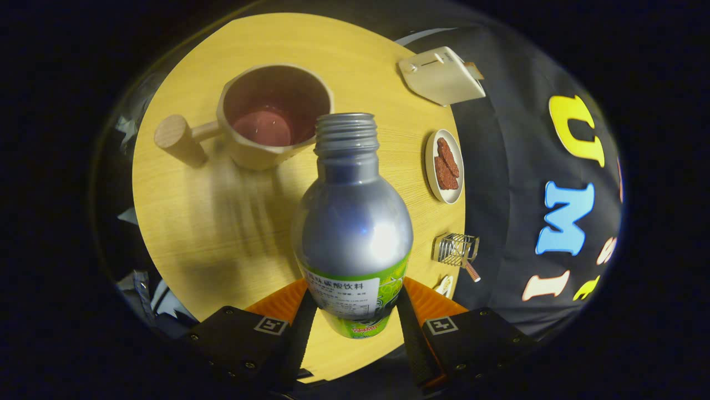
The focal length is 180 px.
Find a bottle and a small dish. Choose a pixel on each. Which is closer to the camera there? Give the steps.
Bottle: at (351, 228), depth ≈ 7.2 cm
Small dish: at (447, 195), depth ≈ 39.9 cm
Compare the depths: 7.2 < 39.9
Closer to the camera: bottle
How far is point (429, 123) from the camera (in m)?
0.392
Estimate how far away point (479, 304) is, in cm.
61.6
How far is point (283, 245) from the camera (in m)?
0.200
